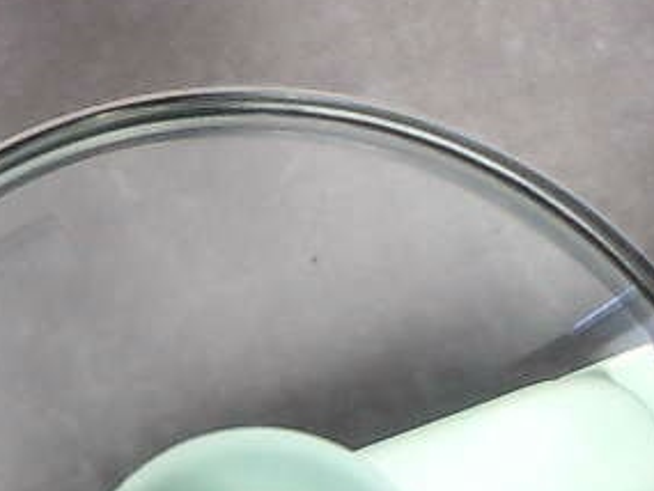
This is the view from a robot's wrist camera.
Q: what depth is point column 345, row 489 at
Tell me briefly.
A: It's 0.118 m away.
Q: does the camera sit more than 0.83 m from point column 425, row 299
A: no
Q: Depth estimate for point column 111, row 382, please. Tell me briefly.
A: 0.404 m from the camera.
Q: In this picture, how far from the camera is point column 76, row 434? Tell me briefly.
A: I'd say 0.396 m.
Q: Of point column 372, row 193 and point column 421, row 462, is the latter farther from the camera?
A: no
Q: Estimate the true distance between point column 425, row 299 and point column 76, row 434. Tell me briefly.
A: Best guess: 0.150 m.
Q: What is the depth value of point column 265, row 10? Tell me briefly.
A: The camera is 0.460 m from point column 265, row 10.
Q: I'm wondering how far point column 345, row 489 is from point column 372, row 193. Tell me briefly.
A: roughly 0.325 m
